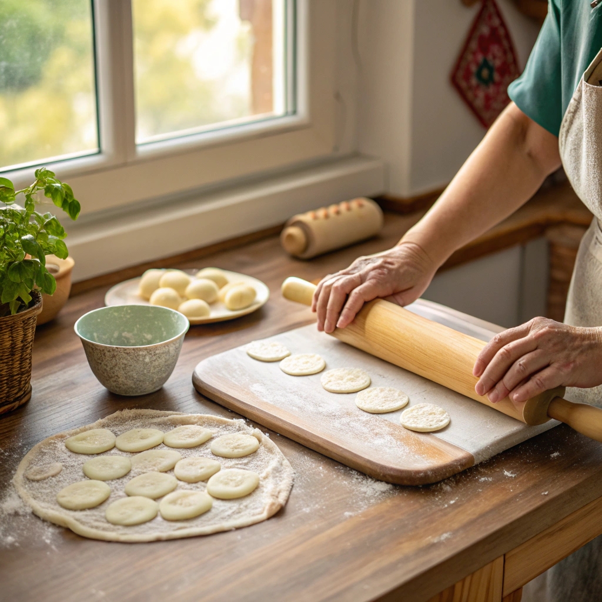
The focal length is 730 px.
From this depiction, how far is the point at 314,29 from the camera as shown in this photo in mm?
1801

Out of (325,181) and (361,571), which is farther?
(325,181)

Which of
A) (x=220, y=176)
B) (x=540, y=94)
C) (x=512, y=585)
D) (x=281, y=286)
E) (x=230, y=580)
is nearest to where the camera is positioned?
(x=230, y=580)

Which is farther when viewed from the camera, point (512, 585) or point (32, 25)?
point (32, 25)

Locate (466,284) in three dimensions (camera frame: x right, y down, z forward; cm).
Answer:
(43, -4, 189)

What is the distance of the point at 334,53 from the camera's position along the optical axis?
187cm

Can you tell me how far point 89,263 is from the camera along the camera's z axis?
145 cm

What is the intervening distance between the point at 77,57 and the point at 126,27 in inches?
4.5

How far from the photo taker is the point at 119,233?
1479mm

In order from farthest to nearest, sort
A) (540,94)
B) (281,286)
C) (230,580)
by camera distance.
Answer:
(281,286) → (540,94) → (230,580)

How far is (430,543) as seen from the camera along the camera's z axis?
29.2 inches

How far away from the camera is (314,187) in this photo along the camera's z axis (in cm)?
181

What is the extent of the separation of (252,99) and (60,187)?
948mm

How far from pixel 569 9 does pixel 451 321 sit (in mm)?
513

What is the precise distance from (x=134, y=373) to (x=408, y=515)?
1.38 ft

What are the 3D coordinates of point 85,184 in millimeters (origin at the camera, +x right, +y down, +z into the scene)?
(-437, -237, 1478)

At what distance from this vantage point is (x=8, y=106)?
1.36 m

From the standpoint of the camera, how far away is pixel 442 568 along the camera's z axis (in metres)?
0.72

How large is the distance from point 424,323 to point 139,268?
27.4 inches

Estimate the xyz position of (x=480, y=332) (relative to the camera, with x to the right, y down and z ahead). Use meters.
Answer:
(0.30, 0.05, 1.20)

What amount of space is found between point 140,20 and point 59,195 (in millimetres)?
732

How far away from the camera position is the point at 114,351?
3.21ft

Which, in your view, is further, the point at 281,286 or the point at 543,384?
the point at 281,286
